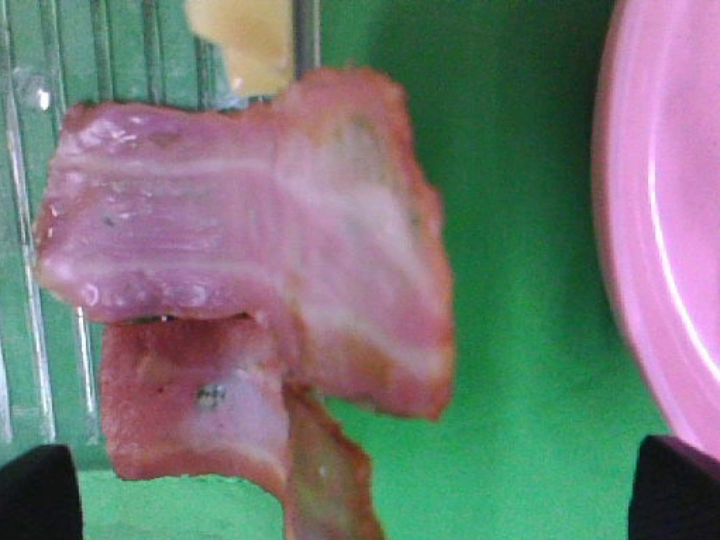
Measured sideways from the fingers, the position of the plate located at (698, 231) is 77 millimeters to the right.
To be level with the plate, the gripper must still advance 49 millimeters.
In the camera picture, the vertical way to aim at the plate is up.
